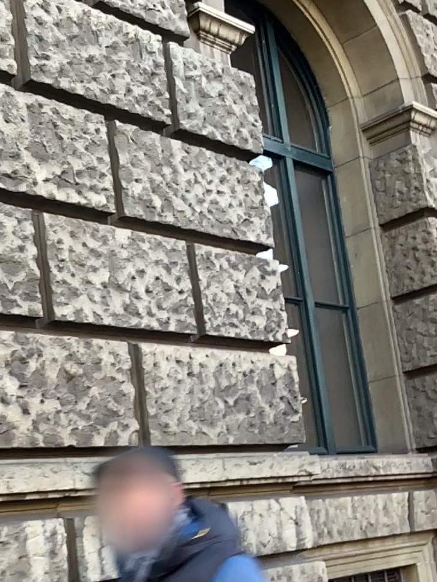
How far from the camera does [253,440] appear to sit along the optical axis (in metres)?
4.47

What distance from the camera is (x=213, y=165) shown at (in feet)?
15.8

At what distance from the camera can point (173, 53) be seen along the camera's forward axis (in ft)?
15.7

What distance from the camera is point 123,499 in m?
2.37

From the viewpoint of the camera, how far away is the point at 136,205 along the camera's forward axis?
427 centimetres

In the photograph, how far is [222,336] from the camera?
14.7 feet

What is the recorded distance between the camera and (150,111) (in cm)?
452

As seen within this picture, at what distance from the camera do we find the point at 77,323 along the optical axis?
3806 millimetres

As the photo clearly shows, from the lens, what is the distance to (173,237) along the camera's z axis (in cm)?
441
